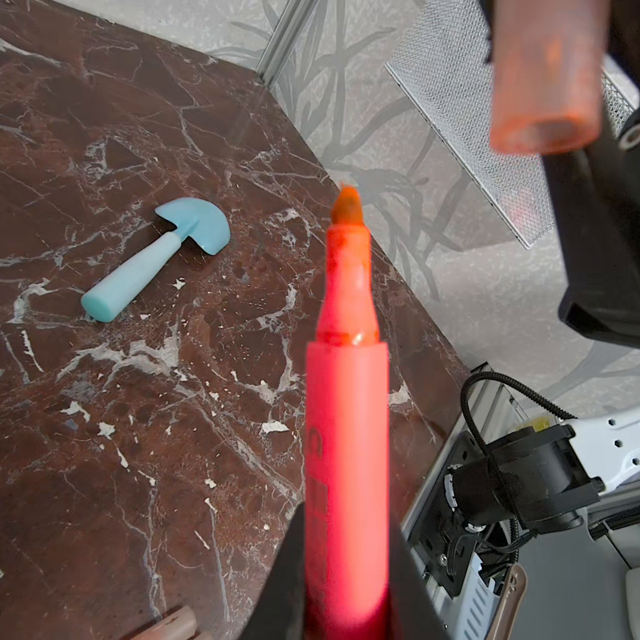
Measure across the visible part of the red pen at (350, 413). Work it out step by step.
Real size ≈ 1.4 cm
Edge pixels: (306, 413), (387, 413)
Apparent size = 387 - 306 = 81 px
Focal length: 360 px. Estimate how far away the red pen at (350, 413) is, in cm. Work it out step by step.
Distance from the camera = focal length * real size / apparent size = 360 * 1.4 / 81 = 6.2 cm
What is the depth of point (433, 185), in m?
0.67
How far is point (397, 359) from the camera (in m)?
0.52
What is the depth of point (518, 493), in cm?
34.8
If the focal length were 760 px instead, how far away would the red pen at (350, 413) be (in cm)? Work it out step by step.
Distance from the camera = focal length * real size / apparent size = 760 * 1.4 / 81 = 13.1 cm
